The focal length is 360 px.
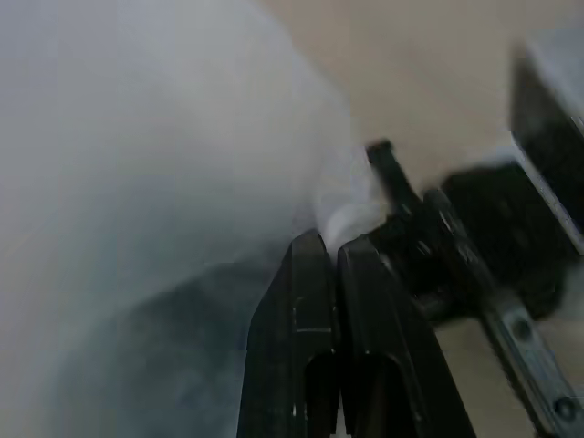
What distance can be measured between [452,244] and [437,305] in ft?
0.07

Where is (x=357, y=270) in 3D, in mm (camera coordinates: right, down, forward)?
(13, 10, 70)

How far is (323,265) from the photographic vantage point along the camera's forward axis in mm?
71

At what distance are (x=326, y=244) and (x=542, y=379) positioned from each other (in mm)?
75

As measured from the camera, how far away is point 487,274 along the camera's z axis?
105 mm

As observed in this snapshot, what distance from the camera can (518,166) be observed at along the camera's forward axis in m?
0.11

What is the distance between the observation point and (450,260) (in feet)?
0.36

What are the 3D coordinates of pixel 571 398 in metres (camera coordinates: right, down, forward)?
(0.076, 0.049, 0.097)

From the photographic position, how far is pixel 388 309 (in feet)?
0.20

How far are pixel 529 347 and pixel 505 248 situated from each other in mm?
29

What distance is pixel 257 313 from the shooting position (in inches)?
2.72

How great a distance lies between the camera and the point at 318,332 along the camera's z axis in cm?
5.9

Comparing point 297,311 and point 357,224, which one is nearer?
point 297,311

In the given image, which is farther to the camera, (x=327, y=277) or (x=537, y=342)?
(x=537, y=342)

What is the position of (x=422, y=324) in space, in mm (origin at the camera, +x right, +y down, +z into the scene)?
(22, 18, 61)

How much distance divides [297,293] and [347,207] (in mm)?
43

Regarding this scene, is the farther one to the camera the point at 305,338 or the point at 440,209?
the point at 440,209

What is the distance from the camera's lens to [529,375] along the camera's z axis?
10.1 cm

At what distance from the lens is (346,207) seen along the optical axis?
0.10 metres

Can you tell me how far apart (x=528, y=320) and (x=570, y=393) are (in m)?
0.02

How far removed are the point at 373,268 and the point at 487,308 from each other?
0.185ft
